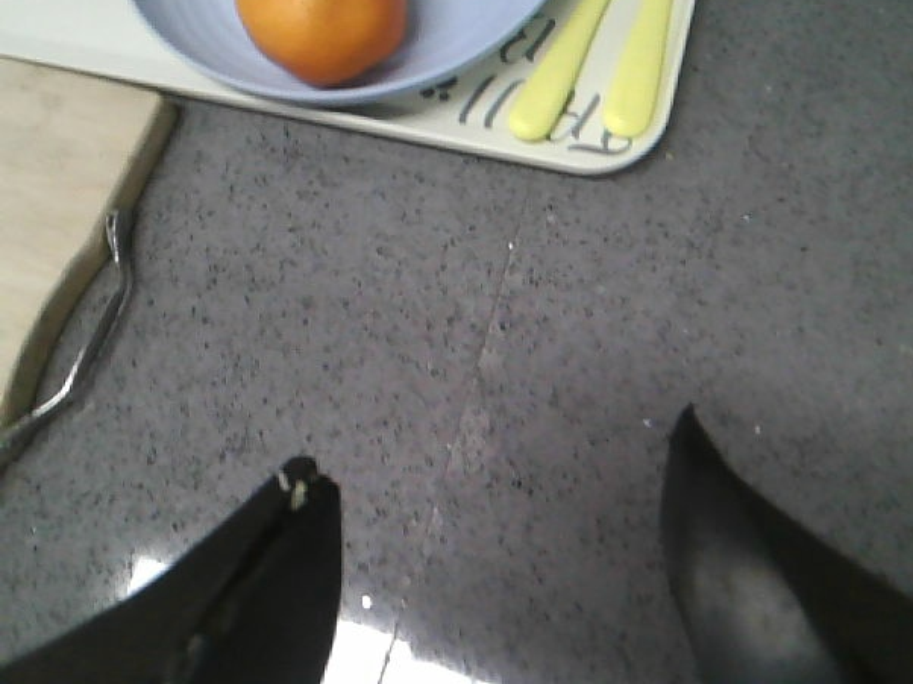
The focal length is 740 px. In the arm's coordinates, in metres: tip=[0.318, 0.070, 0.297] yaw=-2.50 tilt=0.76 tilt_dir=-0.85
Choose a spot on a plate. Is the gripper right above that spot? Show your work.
Plate: pixel (470, 2)
Where the gripper would land: (536, 574)
Gap right in the picture ≈ -0.019 m
Gap up in the picture ≈ 0.266 m
Picture right, in the arm's axes = (cos(yaw), sin(yaw)) = (cos(-2.50), sin(-2.50)) = (-0.801, -0.598)
Picture up, in the arm's axes = (-sin(yaw), cos(yaw)) = (0.598, -0.801)
Move = gap right × picture right + gap up × picture up = -0.019 × (-0.801, -0.598) + 0.266 × (0.598, -0.801) = (0.174, -0.202) m
New position = tip + move = (0.318, 0.070) + (0.174, -0.202) = (0.492, -0.132) m
Length of the move = √(0.174² + (-0.202)²) = 0.267 m
Lined up (within 0.02 m)? 0.267 ≥ 0.02, so no
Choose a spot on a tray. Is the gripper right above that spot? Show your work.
Tray: pixel (76, 20)
Where the gripper would land: (536, 574)
Gap right in the picture ≈ -0.218 m
Gap up in the picture ≈ 0.268 m
Picture right, in the arm's axes = (cos(yaw), sin(yaw)) = (cos(-2.50), sin(-2.50)) = (-0.801, -0.598)
Picture up, in the arm's axes = (-sin(yaw), cos(yaw)) = (0.598, -0.801)
Move = gap right × picture right + gap up × picture up = -0.218 × (-0.801, -0.598) + 0.268 × (0.598, -0.801) = (0.335, -0.084) m
New position = tip + move = (0.318, 0.070) + (0.335, -0.084) = (0.653, -0.014) m
Length of the move = √(0.335² + (-0.084)²) = 0.345 m
Lined up (within 0.02 m)? 0.345 ≥ 0.02, so no
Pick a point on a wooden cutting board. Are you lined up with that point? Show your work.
Wooden cutting board: pixel (82, 138)
Where the gripper would land: (536, 574)
Gap right in the picture ≈ -0.195 m
Gap up in the picture ≈ 0.190 m
Picture right, in the arm's axes = (cos(yaw), sin(yaw)) = (cos(-2.50), sin(-2.50)) = (-0.801, -0.598)
Picture up, in the arm's axes = (-sin(yaw), cos(yaw)) = (0.598, -0.801)
Move = gap right × picture right + gap up × picture up = -0.195 × (-0.801, -0.598) + 0.190 × (0.598, -0.801) = (0.270, -0.036) m
New position = tip + move = (0.318, 0.070) + (0.270, -0.036) = (0.588, 0.034) m
Length of the move = √(0.270² + (-0.036)²) = 0.272 m
Lined up (within 0.02 m)? 0.272 ≥ 0.02, so no
